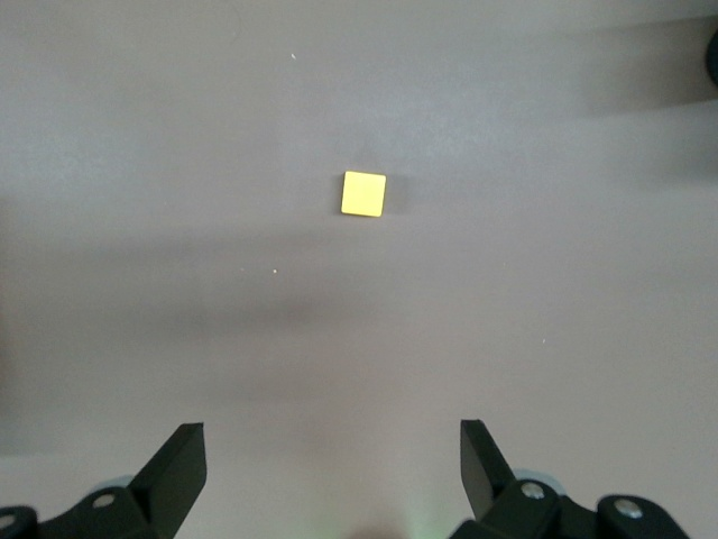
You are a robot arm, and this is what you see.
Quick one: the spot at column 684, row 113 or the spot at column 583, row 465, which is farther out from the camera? The spot at column 583, row 465.
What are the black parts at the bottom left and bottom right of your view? Your gripper's fingers
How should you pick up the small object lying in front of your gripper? Grip it gently by opposite sides
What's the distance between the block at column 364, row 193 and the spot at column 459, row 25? Estimated: 234 millimetres.
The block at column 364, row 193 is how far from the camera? Roughly 535 millimetres from the viewpoint.
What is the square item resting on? It is resting on a plain grey surface.
